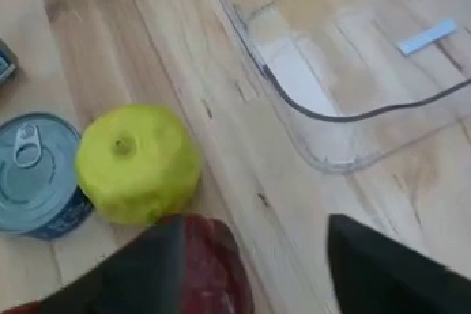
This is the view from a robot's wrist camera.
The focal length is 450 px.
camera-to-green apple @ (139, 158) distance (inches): 9.8
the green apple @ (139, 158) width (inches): 2.8
